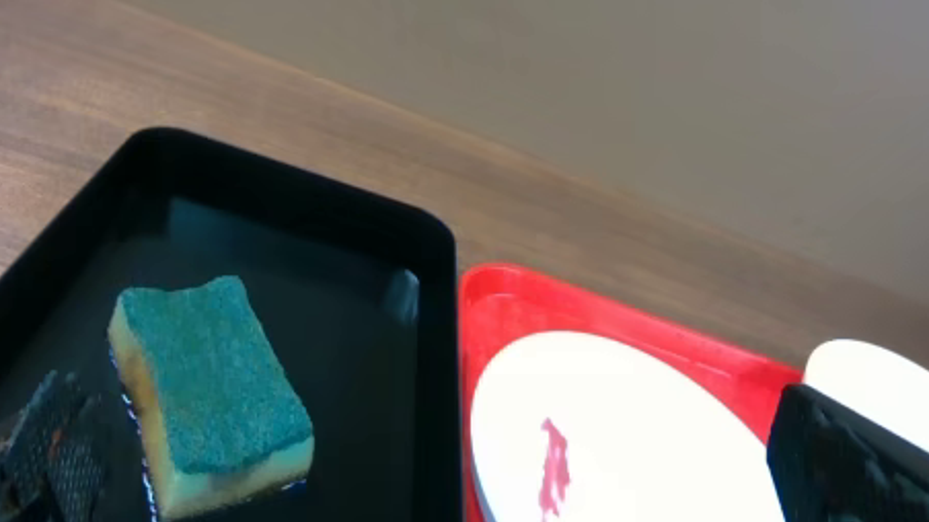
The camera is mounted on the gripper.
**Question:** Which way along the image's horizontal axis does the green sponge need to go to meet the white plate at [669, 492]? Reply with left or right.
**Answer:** right

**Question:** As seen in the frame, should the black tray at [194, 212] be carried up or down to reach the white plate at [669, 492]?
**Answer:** down

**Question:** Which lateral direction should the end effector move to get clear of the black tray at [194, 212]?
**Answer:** right

